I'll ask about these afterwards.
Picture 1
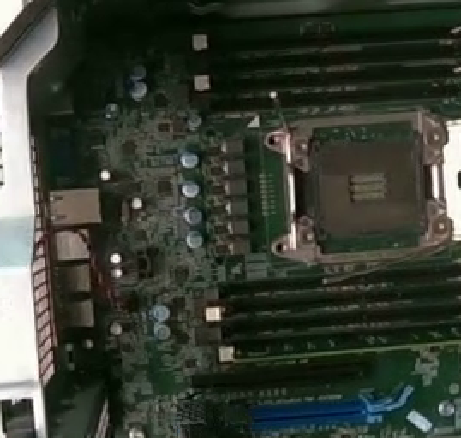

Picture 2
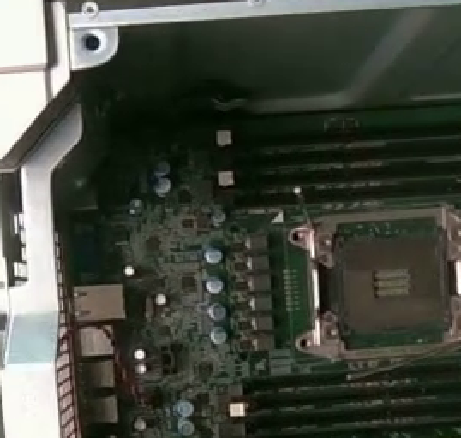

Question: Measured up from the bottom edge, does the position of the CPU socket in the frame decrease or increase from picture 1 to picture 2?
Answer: decrease

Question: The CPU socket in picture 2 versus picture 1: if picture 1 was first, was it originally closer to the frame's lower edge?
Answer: no

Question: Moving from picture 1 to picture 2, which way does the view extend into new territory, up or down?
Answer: up

